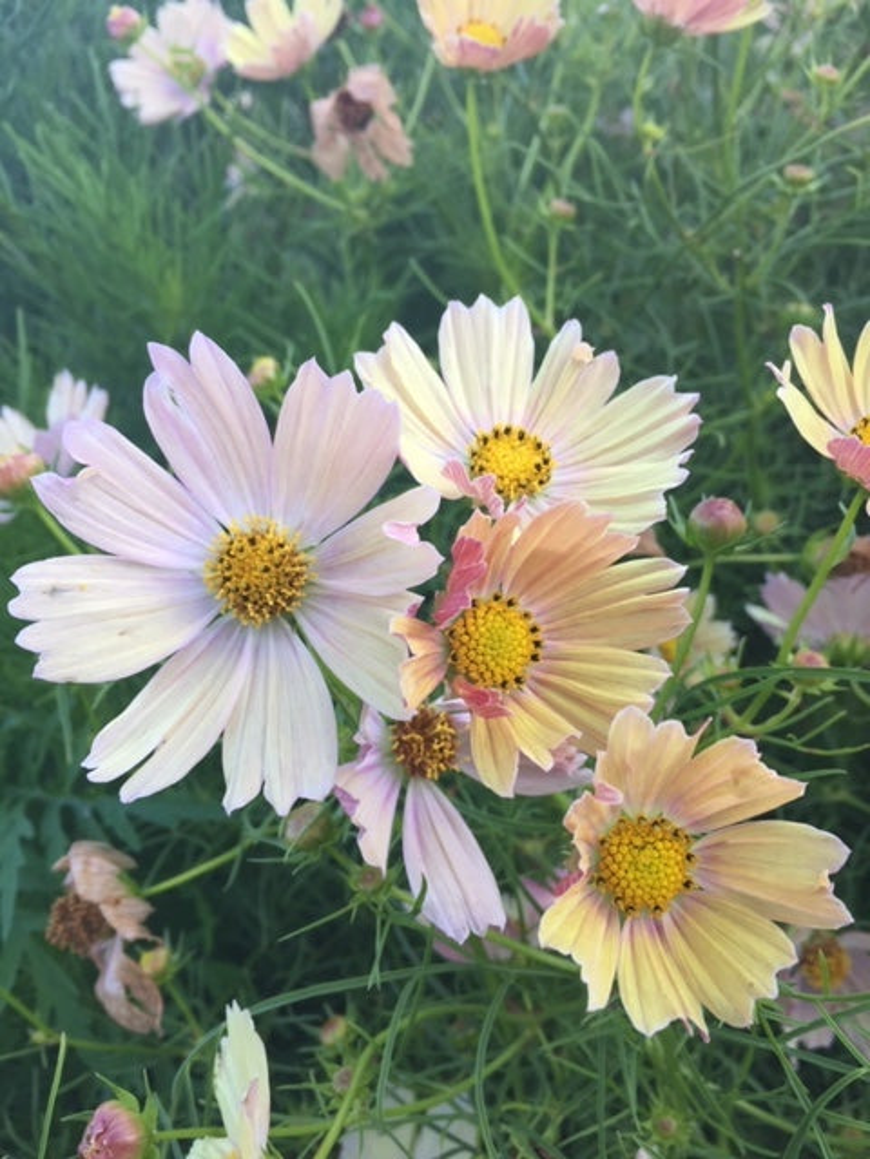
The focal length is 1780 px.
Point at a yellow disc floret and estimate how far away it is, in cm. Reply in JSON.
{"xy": [258, 571], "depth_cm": 30.9}
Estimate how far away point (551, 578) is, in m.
0.285
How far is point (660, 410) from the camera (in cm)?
30.9
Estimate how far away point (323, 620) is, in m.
0.302
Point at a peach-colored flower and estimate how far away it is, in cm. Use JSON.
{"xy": [689, 877], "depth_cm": 30.3}
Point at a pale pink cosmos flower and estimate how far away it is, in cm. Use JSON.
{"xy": [229, 574], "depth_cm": 31.0}
